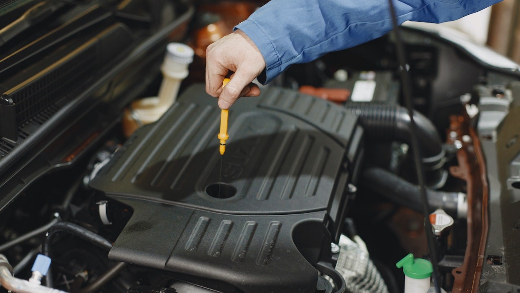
1. How far does the camera sit from the yellow dipstick? Reply in plain English.
The estimated depth of the yellow dipstick from the camera is 101.7 cm.
2. Could you estimate how far the green cap located at [415, 267] is from the camera? Reply in plain English.
From where the picture was taken, the green cap located at [415, 267] is about 100.9 cm away.
3. The black rubber hose located at [407, 191] is less than 300 cm from camera, true? Yes or no?
yes
4. In terms of distance from the camera, does the spot at pixel [10, 142] exceed the spot at pixel [479, 128]? Yes or no?
no
5. Is the separation between the spot at pixel [160, 175] and the camera under 50 cm? Yes or no?
no
